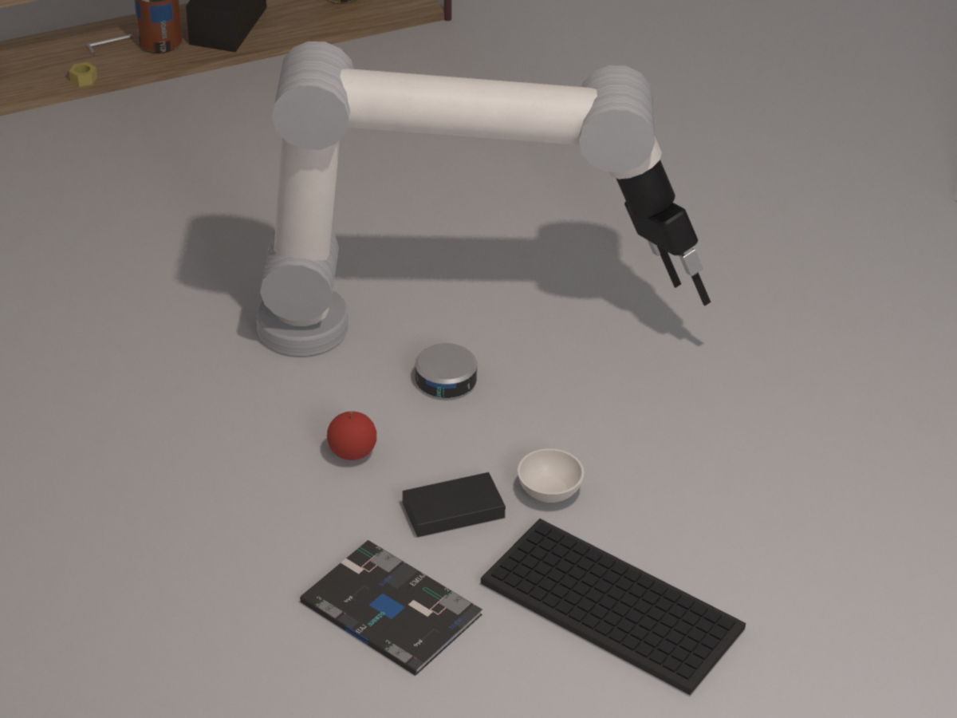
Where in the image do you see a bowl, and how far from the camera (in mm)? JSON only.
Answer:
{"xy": [550, 475], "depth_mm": 2662}

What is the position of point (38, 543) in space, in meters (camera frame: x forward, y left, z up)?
(2.556, 0.551, -0.231)

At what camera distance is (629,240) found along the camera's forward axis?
306.3 centimetres

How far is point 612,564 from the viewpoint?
2525mm

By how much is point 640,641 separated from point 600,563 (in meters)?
0.133

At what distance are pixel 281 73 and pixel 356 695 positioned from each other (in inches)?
31.79

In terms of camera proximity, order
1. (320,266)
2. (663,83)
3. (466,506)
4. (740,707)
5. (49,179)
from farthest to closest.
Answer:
1. (663,83)
2. (49,179)
3. (320,266)
4. (466,506)
5. (740,707)

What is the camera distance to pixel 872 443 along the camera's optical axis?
2730 mm

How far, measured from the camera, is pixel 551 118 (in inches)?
103.68

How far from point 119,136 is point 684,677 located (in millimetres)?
1386

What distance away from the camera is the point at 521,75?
3407 millimetres

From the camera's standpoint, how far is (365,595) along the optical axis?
248.6 cm

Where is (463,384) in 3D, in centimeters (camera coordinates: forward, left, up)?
(276.8, 2.0, -3.4)

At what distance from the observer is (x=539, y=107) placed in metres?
2.631

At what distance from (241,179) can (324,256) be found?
43.5cm

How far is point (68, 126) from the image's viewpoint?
10.710 ft

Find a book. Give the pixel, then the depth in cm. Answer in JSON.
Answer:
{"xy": [391, 606], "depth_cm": 247.3}

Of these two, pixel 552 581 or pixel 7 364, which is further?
pixel 7 364

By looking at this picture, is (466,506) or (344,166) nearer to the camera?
(466,506)
